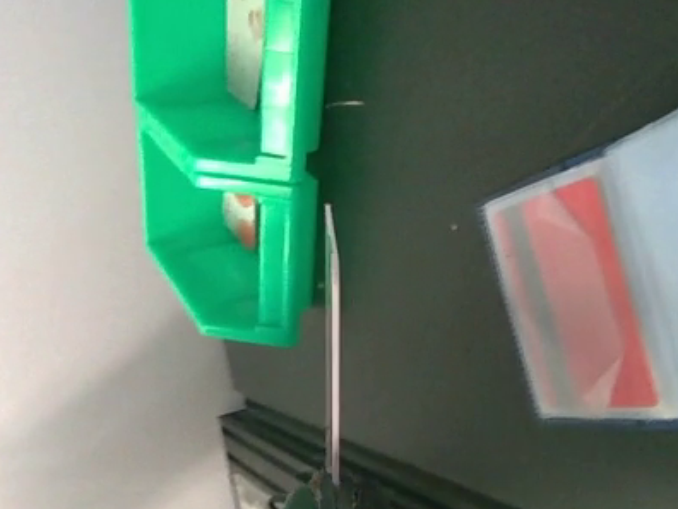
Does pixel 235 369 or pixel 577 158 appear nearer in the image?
pixel 577 158

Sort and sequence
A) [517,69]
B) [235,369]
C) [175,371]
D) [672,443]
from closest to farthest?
[672,443]
[517,69]
[235,369]
[175,371]

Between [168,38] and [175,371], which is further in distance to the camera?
[175,371]

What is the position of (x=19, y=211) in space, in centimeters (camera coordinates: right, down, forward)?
(-32.3, -4.3, 66.6)

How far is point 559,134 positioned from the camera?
264 millimetres

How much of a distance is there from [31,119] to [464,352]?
53.7cm

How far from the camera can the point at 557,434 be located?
0.293 metres

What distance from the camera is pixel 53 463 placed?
2.198 feet

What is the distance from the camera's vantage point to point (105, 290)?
70.0 cm

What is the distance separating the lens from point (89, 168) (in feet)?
2.291

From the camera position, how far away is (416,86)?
336 millimetres

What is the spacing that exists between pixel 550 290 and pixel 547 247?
0.68 inches

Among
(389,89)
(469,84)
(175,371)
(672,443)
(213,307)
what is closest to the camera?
(672,443)

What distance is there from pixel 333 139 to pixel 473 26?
0.140 metres

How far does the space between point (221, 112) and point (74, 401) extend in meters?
0.373

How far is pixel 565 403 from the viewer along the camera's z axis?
0.889ft

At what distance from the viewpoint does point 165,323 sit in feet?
2.385

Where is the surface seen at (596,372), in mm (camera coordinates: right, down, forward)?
(97, 45, 254)

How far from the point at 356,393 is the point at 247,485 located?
304mm

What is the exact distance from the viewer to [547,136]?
27.0 cm

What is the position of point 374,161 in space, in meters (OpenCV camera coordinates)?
(0.020, -0.052, 0.383)

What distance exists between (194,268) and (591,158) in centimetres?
34.8

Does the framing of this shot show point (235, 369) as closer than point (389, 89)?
No
